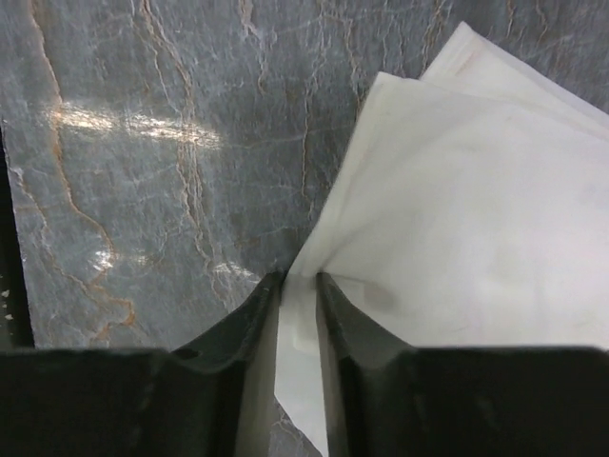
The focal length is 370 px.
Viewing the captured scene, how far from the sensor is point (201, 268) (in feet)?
0.485

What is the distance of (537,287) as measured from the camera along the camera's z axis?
0.152 meters

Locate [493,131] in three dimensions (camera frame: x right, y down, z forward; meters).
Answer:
(0.066, -0.034, 0.127)

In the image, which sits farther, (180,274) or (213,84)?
(180,274)

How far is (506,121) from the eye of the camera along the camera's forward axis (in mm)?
127

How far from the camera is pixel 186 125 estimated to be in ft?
0.401

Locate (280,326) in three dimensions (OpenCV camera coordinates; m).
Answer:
(-0.009, 0.041, 0.157)

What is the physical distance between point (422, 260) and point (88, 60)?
0.132 meters

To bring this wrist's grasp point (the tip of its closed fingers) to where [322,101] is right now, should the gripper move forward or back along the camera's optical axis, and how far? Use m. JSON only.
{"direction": "back", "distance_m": 0.027}

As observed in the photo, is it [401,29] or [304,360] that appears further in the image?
[304,360]

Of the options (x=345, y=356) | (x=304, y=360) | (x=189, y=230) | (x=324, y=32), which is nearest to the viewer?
(x=345, y=356)

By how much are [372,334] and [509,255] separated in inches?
3.55

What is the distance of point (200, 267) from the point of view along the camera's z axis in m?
0.147

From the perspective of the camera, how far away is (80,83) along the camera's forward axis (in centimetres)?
11.5

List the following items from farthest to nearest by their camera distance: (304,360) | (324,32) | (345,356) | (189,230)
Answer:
(304,360), (189,230), (324,32), (345,356)

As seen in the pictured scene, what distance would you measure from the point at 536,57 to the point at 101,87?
0.458 ft

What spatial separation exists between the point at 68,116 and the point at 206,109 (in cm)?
4.4

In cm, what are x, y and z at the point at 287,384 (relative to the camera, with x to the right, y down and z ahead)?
(-0.7, 7.4, 17.6)

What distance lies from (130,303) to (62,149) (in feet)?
0.215

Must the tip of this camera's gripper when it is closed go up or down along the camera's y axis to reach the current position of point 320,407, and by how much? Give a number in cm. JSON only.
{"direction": "down", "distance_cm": 6.7}

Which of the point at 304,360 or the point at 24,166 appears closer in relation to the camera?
the point at 24,166

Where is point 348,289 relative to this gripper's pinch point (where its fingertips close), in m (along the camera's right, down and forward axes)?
(0.020, 0.004, 0.000)

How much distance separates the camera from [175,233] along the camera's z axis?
14.0 centimetres

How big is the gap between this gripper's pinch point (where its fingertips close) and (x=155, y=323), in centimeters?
6.5

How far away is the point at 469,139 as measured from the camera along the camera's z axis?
0.127 metres

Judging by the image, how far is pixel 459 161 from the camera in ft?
0.425

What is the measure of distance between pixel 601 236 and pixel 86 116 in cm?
19.6
